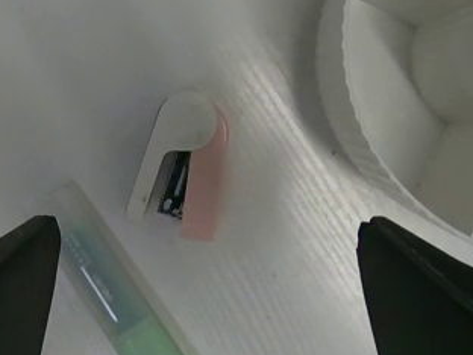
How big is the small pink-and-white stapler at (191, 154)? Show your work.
Real size ≈ 5.4 cm
Endpoints: (172, 216), (209, 102)
Apparent size = √((209 − 172)² + (216 − 102)²) = 120 px
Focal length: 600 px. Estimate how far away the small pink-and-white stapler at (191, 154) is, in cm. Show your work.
Distance = focal length × real size / apparent size = 600 × 5.4 / 120 = 27.0 cm
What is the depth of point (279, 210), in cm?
28.9
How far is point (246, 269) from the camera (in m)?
0.291
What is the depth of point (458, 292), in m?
0.095
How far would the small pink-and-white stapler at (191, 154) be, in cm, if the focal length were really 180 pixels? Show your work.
Distance = focal length × real size / apparent size = 180 × 5.4 / 120 = 8.1 cm
